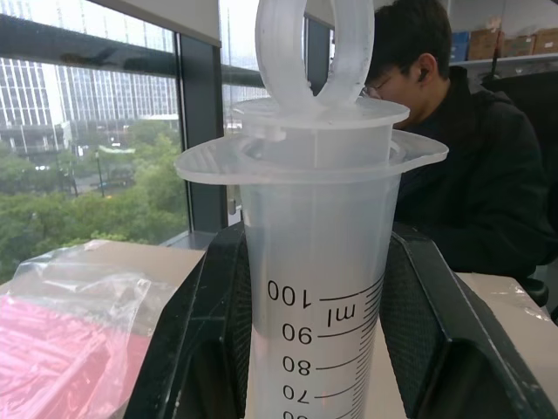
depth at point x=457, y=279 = 67 millimeters
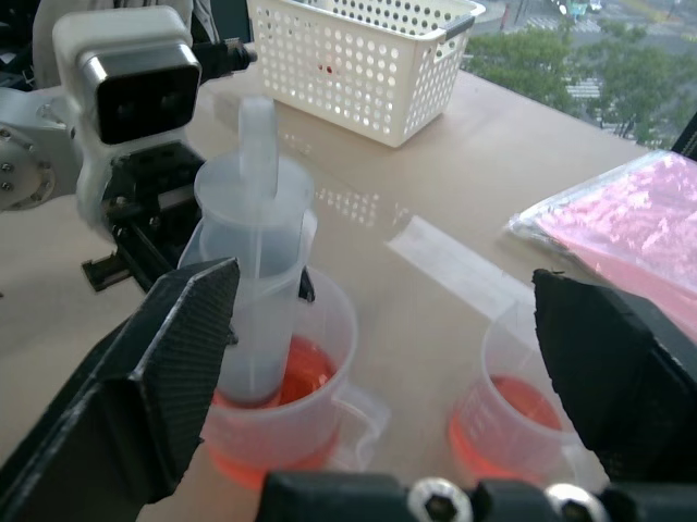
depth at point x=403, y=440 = 257 millimeters
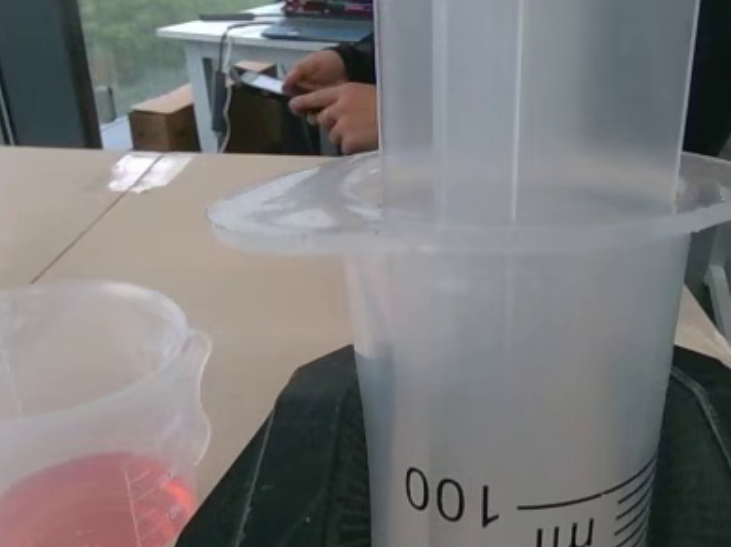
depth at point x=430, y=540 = 78 millimeters
